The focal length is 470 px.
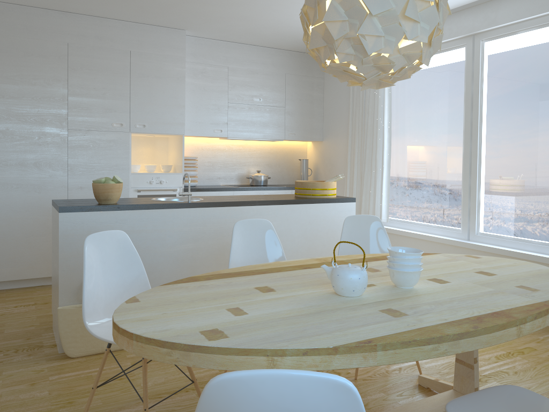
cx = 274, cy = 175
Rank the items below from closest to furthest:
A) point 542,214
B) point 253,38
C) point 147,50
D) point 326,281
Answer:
point 326,281
point 542,214
point 147,50
point 253,38

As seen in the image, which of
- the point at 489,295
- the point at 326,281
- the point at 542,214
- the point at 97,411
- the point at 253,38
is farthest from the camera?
the point at 253,38

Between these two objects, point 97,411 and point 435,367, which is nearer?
point 97,411

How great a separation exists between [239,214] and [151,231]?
0.68 m

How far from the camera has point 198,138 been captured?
19.6 feet

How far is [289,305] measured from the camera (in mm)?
1744

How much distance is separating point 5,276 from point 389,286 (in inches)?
155

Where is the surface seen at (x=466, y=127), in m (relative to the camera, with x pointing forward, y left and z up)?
(4.47, -1.81, 0.46)

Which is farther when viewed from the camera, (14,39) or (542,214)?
(14,39)

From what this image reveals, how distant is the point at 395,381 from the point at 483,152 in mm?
2460

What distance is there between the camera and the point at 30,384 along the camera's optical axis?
2639mm

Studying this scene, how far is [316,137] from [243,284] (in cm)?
449

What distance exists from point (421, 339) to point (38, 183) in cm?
419

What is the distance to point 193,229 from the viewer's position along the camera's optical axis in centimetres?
348

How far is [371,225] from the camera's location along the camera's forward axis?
327 cm

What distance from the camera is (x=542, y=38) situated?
3865 mm

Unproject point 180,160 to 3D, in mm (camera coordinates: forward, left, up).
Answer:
(5366, 1064, 174)

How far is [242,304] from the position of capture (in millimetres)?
1747

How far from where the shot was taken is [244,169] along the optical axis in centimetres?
630

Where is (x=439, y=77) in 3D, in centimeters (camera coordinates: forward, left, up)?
(480, -167, 100)

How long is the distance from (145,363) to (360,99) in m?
4.26

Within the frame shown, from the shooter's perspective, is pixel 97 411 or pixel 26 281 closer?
pixel 97 411

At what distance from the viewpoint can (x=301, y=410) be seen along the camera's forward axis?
804 millimetres
